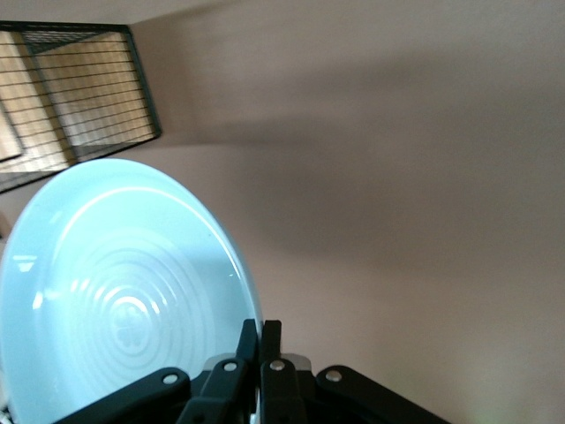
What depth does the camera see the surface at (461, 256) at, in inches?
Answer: 16.0 inches.
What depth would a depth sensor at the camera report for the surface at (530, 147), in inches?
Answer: 12.9 inches.
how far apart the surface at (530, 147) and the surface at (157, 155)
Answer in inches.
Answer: 19.7 inches.
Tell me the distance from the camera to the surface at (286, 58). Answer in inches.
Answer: 15.6 inches.
